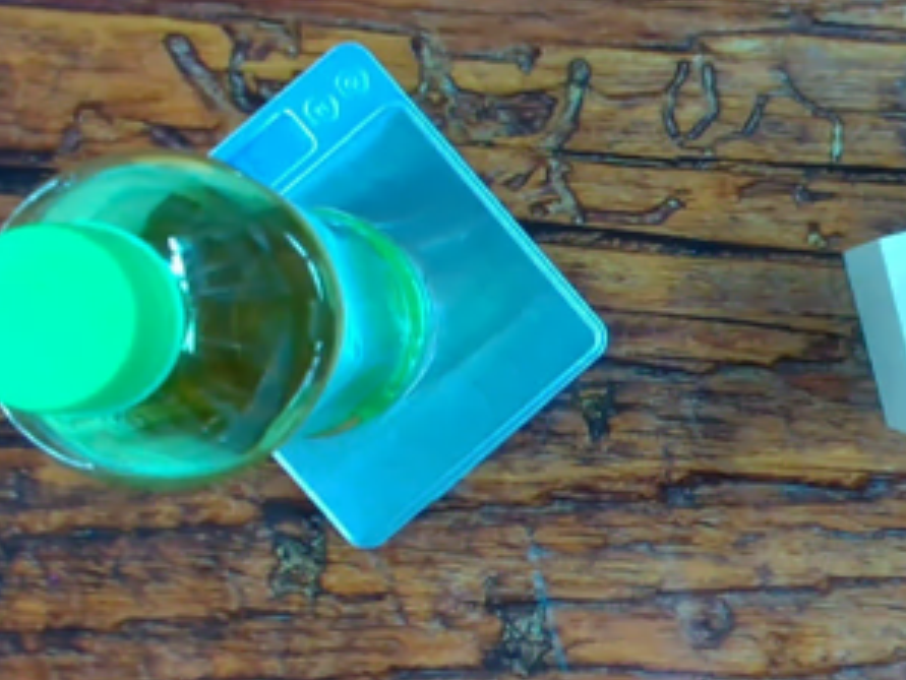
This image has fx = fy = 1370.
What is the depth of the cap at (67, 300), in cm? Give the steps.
Real span: about 2.9 cm
Opposite edges: (67, 224), (67, 410)
Apparent span = 410 - 224 = 186 px
Distance = focal length * real span / apparent span = 1370 * 2.9 / 186 = 21.4 cm
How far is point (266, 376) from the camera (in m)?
0.261
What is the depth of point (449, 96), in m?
0.439
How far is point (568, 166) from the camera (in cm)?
44.0
